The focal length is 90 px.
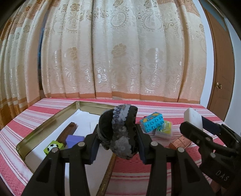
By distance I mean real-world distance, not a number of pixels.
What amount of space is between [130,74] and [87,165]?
42.2 centimetres

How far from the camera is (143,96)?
51.1 cm

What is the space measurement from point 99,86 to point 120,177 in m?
0.418

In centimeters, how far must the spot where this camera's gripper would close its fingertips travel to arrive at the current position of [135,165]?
10.4

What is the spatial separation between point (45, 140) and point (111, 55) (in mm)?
472

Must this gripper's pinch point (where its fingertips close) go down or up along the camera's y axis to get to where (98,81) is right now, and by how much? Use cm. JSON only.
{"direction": "up", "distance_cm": 14.6}

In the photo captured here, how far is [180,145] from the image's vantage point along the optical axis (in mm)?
177

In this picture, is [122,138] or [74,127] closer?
[122,138]

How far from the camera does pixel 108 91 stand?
484 millimetres

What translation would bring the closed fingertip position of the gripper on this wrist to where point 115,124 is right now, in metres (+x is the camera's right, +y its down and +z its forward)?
(-0.002, -0.011, -0.030)

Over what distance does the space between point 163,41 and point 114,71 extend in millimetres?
325

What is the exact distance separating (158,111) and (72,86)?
472 mm

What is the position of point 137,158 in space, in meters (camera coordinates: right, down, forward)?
(0.043, 0.122, 0.173)

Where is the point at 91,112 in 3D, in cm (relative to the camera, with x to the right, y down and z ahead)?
(-10.0, 3.6, 33.6)

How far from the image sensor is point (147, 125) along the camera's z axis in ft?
0.789

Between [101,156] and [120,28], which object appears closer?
[101,156]

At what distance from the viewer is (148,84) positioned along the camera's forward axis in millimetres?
482

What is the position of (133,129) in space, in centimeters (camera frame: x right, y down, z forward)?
(1.8, 3.0, 10.0)

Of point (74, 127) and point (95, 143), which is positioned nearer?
point (95, 143)

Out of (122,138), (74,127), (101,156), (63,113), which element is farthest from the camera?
(63,113)

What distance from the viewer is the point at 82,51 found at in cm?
38.0

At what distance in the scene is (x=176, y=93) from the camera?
1.607 feet

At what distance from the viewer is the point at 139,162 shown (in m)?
0.162

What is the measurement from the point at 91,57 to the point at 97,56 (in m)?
0.039

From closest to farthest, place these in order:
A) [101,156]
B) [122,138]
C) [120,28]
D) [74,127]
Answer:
[122,138] < [101,156] < [74,127] < [120,28]

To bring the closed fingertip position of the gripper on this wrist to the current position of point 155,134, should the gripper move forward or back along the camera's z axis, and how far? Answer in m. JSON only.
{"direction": "forward", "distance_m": 0.101}

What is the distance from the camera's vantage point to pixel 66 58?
0.402m
